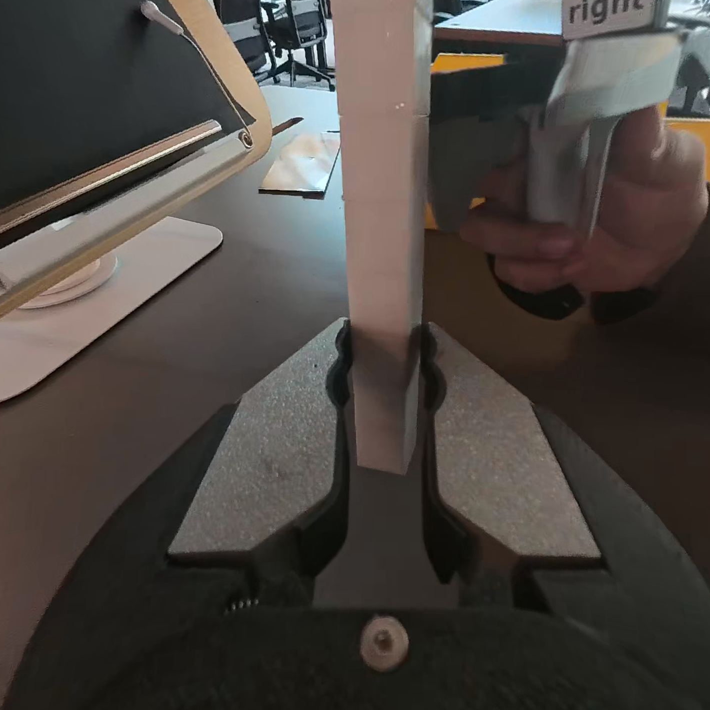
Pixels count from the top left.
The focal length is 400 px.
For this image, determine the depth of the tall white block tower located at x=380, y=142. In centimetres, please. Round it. 10 cm
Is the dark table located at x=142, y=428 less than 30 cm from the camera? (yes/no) yes
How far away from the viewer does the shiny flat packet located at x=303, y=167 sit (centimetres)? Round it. 49 cm
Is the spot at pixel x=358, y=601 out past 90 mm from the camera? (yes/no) yes
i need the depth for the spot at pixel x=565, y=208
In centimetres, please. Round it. 17 cm
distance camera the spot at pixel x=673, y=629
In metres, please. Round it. 0.05 m
